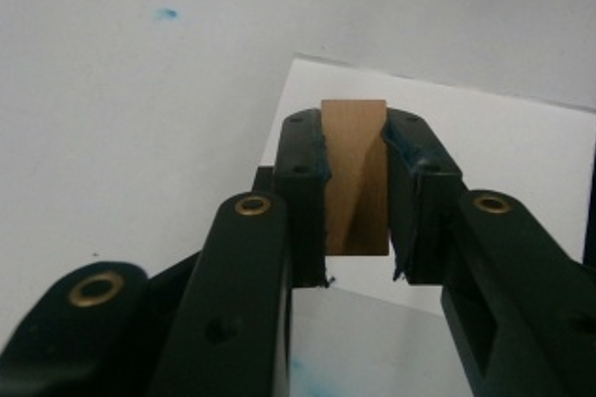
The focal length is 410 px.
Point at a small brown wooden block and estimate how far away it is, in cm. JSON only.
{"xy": [356, 175], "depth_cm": 10.3}
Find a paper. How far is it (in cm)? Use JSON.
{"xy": [495, 147], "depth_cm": 18.6}
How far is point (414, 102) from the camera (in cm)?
19.6
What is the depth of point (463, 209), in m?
0.077
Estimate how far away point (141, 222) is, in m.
0.194
